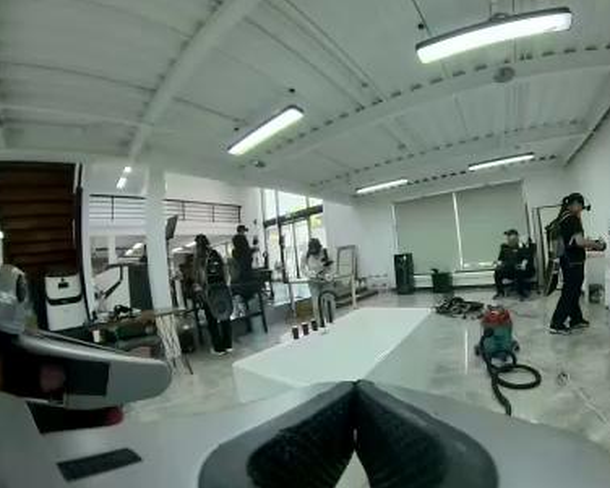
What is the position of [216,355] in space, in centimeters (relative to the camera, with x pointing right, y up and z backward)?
(-128.5, -153.9, -326.5)

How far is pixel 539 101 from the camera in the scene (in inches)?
86.83

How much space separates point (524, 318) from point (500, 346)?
1416 millimetres

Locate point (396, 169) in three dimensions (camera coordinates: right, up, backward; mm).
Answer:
(1804, 1540, -4636)

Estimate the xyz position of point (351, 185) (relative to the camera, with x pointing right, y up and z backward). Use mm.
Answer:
(1003, 1314, -5353)

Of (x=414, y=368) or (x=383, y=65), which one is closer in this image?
(x=414, y=368)

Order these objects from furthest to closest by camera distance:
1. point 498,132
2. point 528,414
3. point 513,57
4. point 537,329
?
point 498,132, point 537,329, point 513,57, point 528,414

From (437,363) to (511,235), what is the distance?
11.631 ft

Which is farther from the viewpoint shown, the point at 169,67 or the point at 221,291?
the point at 221,291

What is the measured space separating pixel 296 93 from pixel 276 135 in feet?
3.160

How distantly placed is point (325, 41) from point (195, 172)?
9.270ft

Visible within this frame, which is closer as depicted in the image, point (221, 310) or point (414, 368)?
point (414, 368)

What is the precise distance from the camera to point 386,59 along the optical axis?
81.30 inches

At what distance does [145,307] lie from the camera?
354.7 cm

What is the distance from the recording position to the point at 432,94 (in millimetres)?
2287

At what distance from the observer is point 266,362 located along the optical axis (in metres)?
1.484

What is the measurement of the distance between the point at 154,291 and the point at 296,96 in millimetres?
3166

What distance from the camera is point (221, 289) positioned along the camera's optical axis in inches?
130.01

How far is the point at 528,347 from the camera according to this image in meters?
1.716

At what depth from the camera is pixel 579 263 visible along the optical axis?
5.143 feet

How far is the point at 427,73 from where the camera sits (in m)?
2.177

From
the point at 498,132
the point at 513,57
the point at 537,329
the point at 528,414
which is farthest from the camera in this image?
the point at 498,132

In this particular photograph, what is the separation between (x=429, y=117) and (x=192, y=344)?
193.27 inches
